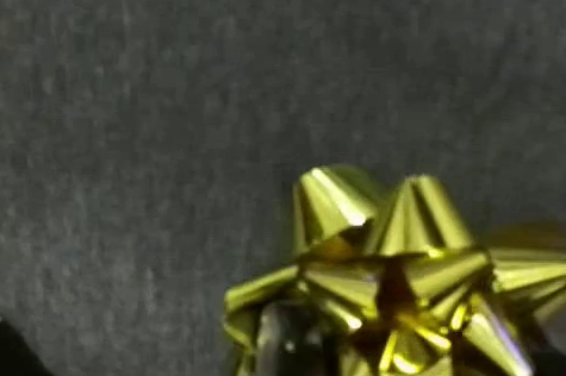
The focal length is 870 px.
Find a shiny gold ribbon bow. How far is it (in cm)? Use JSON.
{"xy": [424, 295], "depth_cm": 15.2}
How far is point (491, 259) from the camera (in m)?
0.154
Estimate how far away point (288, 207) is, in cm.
16.2
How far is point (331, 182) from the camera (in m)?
0.157
